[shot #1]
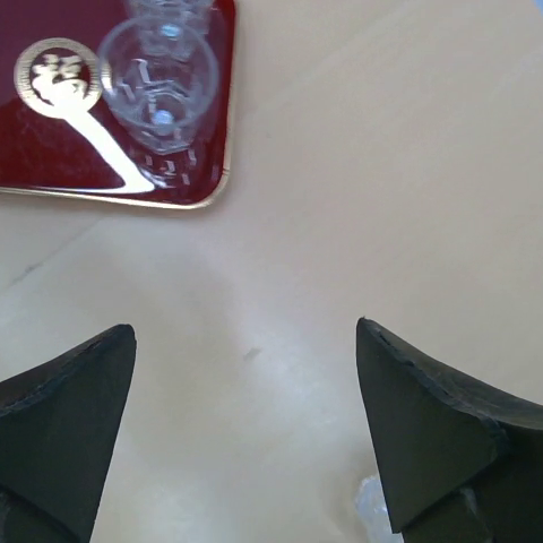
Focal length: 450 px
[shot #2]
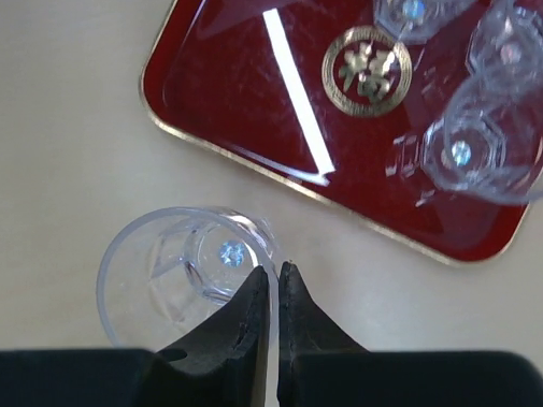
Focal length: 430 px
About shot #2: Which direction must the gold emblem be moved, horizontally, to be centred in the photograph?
Left.

